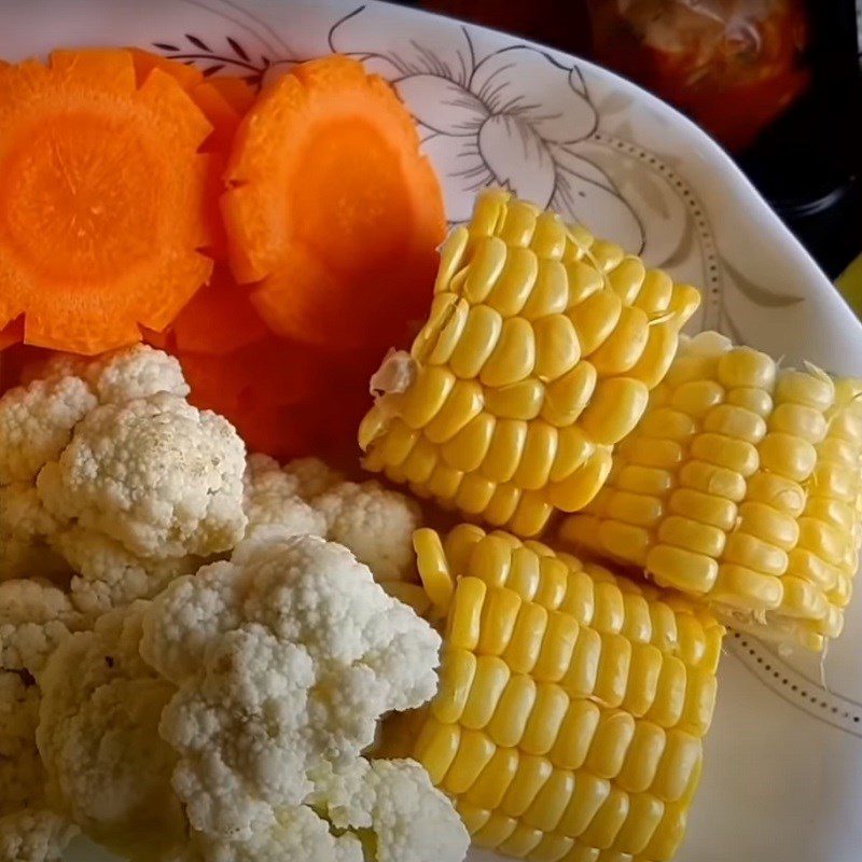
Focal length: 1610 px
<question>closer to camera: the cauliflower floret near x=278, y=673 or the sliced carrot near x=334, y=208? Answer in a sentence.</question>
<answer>Measured from the camera, the closer of the cauliflower floret near x=278, y=673 and the sliced carrot near x=334, y=208 is the cauliflower floret.</answer>
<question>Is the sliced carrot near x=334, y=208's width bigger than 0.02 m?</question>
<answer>yep</answer>
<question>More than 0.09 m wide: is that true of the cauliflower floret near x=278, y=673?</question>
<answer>nope</answer>
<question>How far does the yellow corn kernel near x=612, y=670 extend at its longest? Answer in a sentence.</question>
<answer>In real life, the yellow corn kernel near x=612, y=670 is about 0.011 m long.</answer>
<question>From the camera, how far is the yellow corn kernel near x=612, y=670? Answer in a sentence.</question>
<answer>In this image, the depth of the yellow corn kernel near x=612, y=670 is roughly 0.253 m.</answer>
